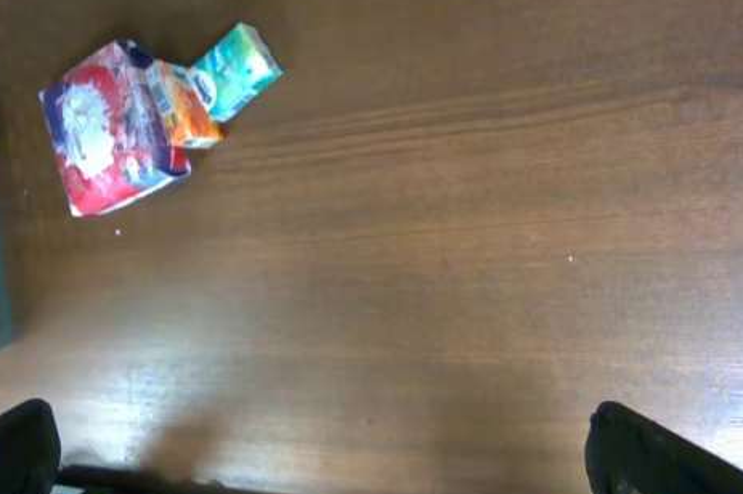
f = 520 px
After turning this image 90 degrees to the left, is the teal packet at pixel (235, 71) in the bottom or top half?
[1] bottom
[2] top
1
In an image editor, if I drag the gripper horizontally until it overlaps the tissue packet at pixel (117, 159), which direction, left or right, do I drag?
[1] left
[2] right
1
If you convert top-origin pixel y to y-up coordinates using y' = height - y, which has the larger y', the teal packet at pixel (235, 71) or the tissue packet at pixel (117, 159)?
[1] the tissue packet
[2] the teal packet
2
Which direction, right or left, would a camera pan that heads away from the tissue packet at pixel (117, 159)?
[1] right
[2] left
1
